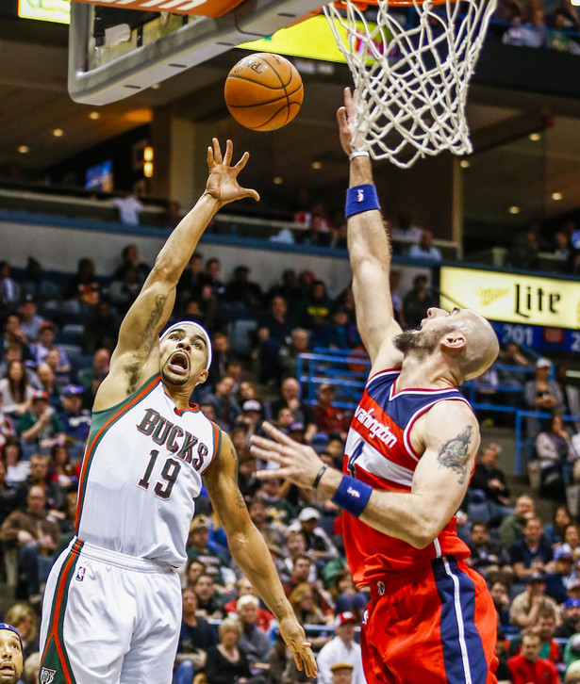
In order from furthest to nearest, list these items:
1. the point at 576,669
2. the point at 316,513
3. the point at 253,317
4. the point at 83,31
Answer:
the point at 253,317 → the point at 316,513 → the point at 576,669 → the point at 83,31

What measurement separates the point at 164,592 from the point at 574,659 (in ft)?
21.1

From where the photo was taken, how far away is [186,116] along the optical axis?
20.0 metres

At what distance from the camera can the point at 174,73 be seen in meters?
5.09

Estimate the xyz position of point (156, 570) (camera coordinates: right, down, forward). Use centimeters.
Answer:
(-54, 92, 497)

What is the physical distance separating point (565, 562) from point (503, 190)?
12.1 meters

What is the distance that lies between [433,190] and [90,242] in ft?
22.9

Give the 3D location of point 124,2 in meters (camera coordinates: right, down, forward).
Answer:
(-0.65, -1.32, 4.79)

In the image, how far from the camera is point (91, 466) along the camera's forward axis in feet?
16.3

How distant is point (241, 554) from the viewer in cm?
544

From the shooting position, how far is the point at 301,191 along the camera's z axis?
2038 centimetres

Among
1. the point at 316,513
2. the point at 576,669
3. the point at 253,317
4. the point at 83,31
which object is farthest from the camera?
the point at 253,317

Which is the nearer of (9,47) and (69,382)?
(69,382)

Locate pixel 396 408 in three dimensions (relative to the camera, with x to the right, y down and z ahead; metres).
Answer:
(0.39, 0.24, 4.50)

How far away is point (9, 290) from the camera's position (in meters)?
14.4

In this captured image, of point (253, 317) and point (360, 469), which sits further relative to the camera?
point (253, 317)

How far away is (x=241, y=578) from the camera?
10492 mm

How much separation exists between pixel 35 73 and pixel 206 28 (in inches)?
584

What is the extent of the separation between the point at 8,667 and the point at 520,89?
14468 millimetres

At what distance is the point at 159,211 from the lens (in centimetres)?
1850

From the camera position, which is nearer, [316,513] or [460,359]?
[460,359]

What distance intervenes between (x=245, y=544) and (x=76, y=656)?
3.23ft

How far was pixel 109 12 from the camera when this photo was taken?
5215 mm
